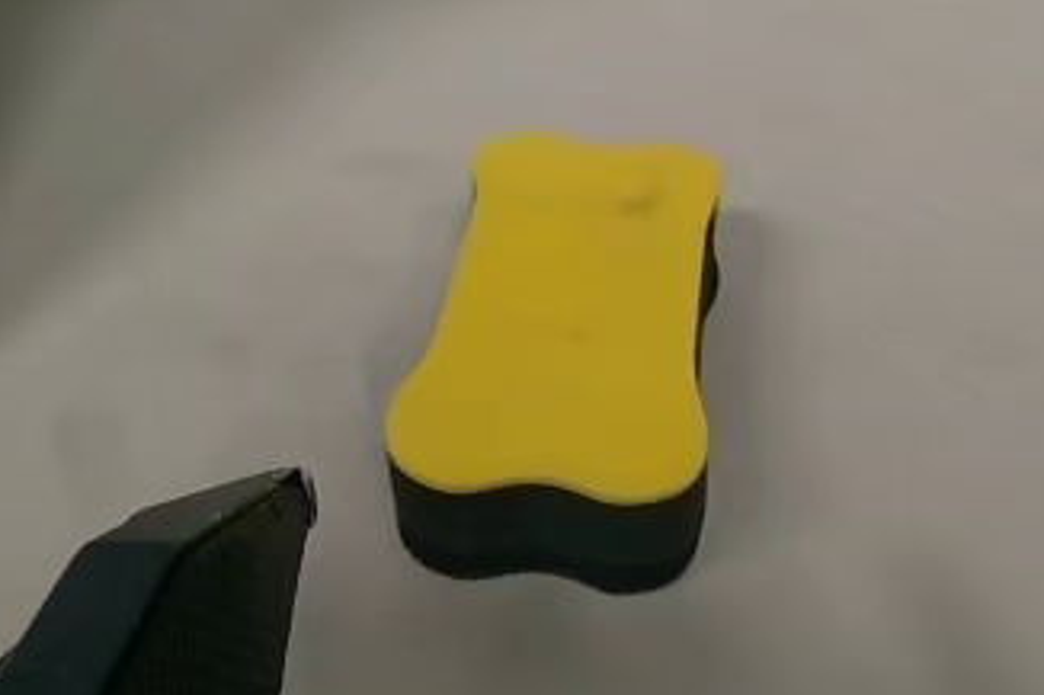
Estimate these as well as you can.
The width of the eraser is 1.2 in.
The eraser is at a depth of 5.8 in.
